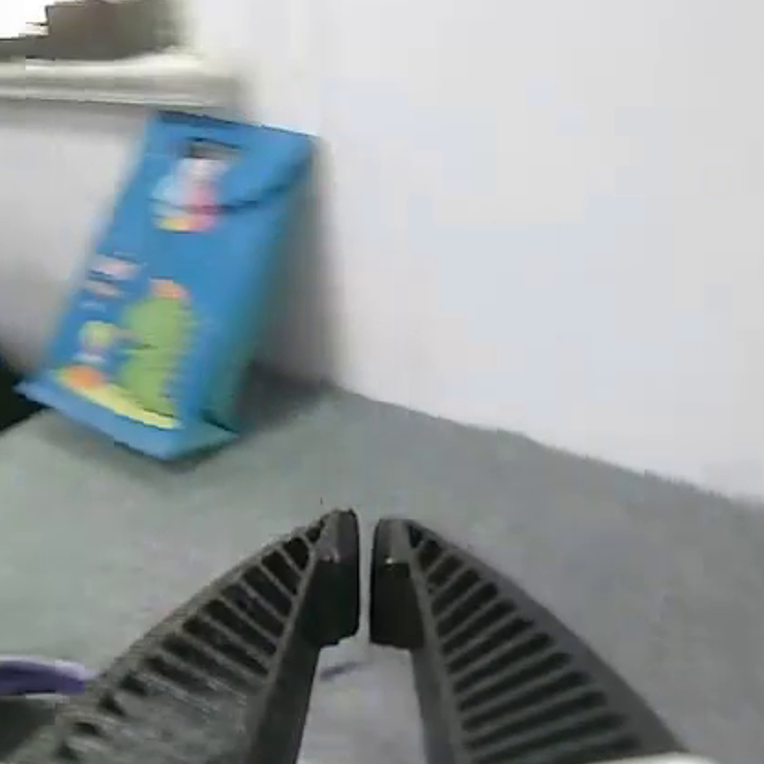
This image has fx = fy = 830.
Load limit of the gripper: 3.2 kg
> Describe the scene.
A blue bag with colourful cartoon-like prints leans against a white wall on a grey-green surface. Two dark, ribbed gripper fingers reach in from the bottom of the view, nearly touching at their tips. Part of a purple object shows at the lower left, and the image is somewhat blurry.
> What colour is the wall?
The wall is white.
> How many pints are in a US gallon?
Eight pints
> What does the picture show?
A gripper with dark ribbed fingers faces a printed blue bag leaning near a white wall.
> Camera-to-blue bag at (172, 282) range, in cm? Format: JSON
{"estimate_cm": 64}
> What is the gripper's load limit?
The gripper's load limit is 3.2 kg.
